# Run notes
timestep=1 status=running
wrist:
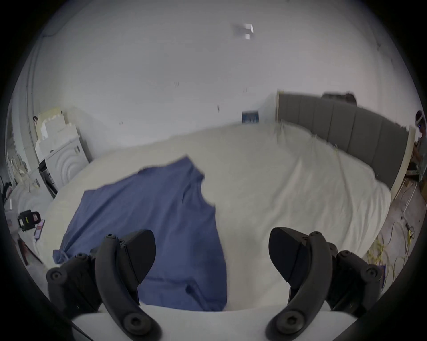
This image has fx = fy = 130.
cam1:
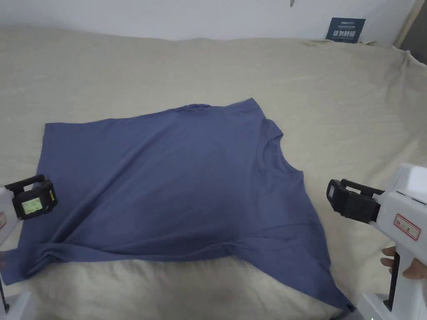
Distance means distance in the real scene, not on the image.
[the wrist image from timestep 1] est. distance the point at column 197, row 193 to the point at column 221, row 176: 0.12 m
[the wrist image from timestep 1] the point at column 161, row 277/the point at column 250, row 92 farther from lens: the point at column 250, row 92
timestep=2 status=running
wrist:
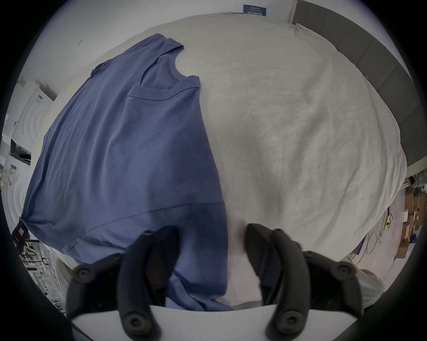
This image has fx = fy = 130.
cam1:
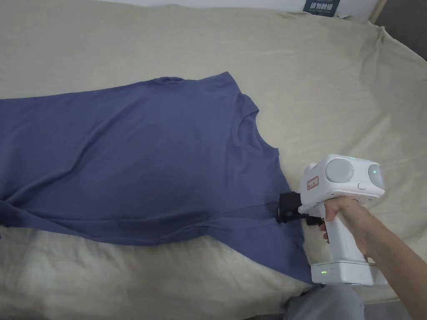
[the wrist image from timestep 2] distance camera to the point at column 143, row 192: 0.11 m
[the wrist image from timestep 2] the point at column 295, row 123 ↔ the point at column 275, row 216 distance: 0.11 m
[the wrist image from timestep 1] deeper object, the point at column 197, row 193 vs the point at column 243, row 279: the point at column 197, row 193
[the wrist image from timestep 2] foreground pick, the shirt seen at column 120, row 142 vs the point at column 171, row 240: the point at column 171, row 240
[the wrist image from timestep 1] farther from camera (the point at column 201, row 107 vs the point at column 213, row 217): the point at column 201, row 107
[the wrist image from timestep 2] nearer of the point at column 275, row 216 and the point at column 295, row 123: the point at column 275, row 216
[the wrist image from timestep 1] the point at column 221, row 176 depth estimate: 0.47 m
